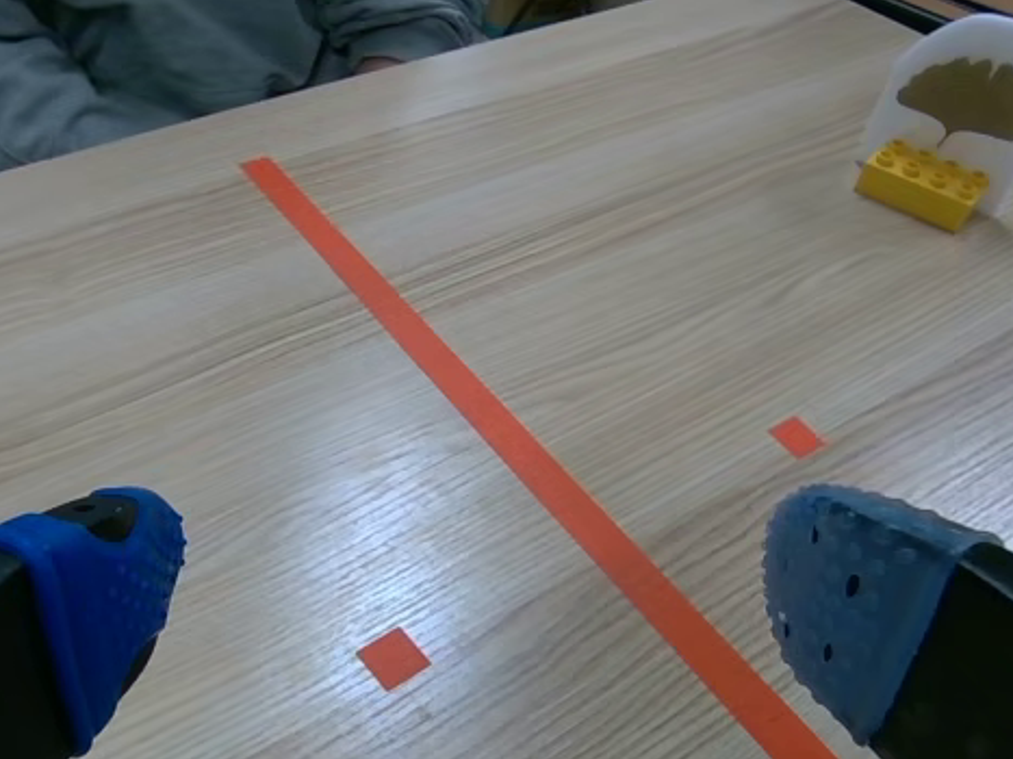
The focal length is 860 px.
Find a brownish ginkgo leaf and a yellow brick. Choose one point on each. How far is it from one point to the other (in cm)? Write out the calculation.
Brownish ginkgo leaf: at (972, 96), depth ≈ 47.9 cm
Yellow brick: at (927, 181), depth ≈ 49.5 cm
Difference across the image ≈ 4.5 cm
Depth difference = 49.5 - 47.9 = 1.6 cm
Straight-line distance = √(difference across the image² + depth difference²) = √(4.5² + 1.6²) = 4.8 cm
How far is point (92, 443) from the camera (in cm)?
37.3
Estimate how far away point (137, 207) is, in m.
0.484
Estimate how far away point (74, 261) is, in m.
0.451
